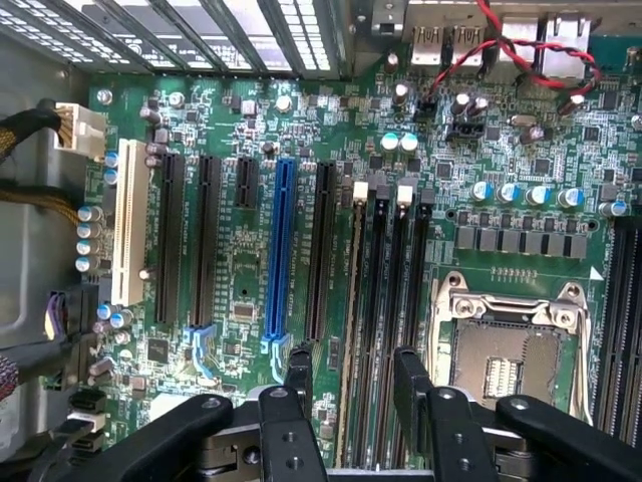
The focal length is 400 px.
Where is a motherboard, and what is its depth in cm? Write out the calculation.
Pixel: (351, 220)
Opposite edges: (85, 238), (608, 275)
Size in pixels = √((608 - 85)² + (275 - 238)²) = 524 px
Actual size ≈ 26.9 cm
Depth = focal length × actual size / size in pixels = 400 × 26.9 / 524 = 20.5 cm
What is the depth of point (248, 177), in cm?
19.8
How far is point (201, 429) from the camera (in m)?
0.09
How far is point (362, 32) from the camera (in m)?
0.18
